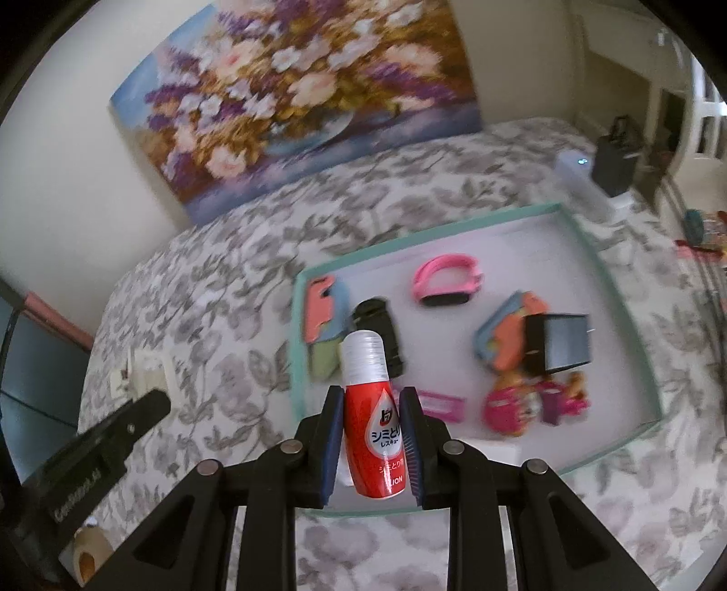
Q1. I'm checking: the spot at (163, 172) further than 70 cm from the camera? Reply YES or NO.
A1. NO

Q2. Give me the depth of the spot at (381, 298). Tell me briefly.
A2. Close to 24.7 cm.

Q3. What's the as-the-crow-flies distance from the spot at (232, 145) to the spot at (385, 438)? Tell me briefly.
A3. Around 51.1 cm, point to point.

Q4. I'd like the distance from the camera to the spot at (287, 207). Tell me briefly.
A4. Somewhere near 41.1 cm.

Q5. How far off is the spot at (395, 349) from whoever took this picture? Tell me briefly.
A5. 21.8 cm.

Q6. What depth does the camera see the spot at (379, 400) at? Tell me briefly.
A6. The spot at (379, 400) sits about 11.6 cm away.

Q7. Say the depth of the spot at (232, 145). Tell me briefly.
A7. The camera is 37.9 cm from the spot at (232, 145).

